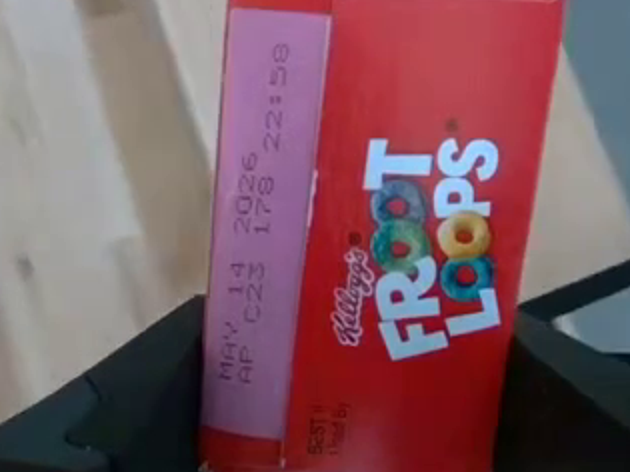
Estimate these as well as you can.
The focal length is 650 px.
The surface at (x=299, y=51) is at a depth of eight centimetres.
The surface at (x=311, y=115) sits eight centimetres from the camera.
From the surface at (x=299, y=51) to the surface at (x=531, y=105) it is three centimetres.
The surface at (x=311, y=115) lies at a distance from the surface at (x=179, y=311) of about four centimetres.
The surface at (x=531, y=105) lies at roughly eight centimetres from the camera.
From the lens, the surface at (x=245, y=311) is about eight centimetres away.
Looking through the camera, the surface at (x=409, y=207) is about eight centimetres away.
